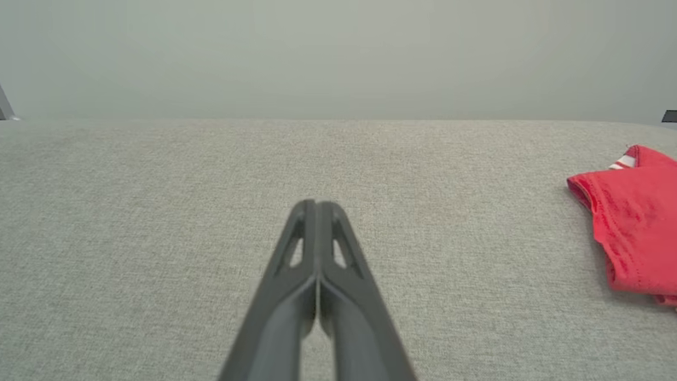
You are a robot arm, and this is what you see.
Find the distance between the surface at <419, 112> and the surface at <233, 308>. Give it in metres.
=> 0.505 m
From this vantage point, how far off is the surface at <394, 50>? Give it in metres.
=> 0.615 m
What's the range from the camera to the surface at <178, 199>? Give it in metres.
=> 0.329 m
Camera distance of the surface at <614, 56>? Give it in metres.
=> 0.595 m
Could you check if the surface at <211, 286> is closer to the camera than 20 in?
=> yes
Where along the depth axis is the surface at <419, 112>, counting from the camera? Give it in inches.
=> 26.4 in
